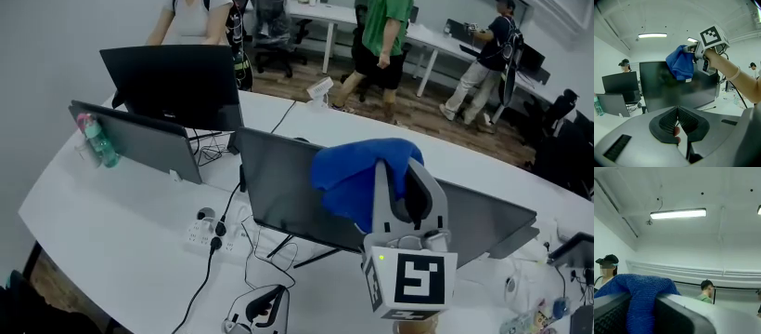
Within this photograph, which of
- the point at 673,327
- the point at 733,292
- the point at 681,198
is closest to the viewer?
the point at 673,327

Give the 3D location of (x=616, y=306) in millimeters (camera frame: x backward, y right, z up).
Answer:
(-72, -43, -44)

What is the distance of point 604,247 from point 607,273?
1651 millimetres

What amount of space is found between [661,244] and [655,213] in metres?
1.40

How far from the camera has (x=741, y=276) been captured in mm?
2705

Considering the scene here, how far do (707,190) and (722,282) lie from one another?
7.209 ft

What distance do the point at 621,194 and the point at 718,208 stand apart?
244.7 cm

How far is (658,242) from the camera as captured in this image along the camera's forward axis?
141.69 inches

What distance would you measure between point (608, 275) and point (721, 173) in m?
2.55

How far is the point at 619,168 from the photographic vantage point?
6.017 feet

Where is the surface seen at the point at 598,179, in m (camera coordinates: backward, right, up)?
(-1.942, -1.843, 1.771)

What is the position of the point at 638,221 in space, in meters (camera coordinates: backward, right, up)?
(-3.374, -1.210, 0.935)

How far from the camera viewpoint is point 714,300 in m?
3.06

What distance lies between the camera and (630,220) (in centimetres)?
332.6

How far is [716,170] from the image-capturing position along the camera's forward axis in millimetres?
1896

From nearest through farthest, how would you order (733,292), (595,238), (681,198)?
1. (595,238)
2. (681,198)
3. (733,292)

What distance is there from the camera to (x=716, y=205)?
2.34m

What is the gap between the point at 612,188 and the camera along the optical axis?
232.1 cm

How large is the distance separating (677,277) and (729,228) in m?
1.93

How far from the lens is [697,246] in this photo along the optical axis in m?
3.26

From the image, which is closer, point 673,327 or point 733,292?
point 673,327

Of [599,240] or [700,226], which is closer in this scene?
[599,240]

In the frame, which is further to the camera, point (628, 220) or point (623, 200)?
point (628, 220)
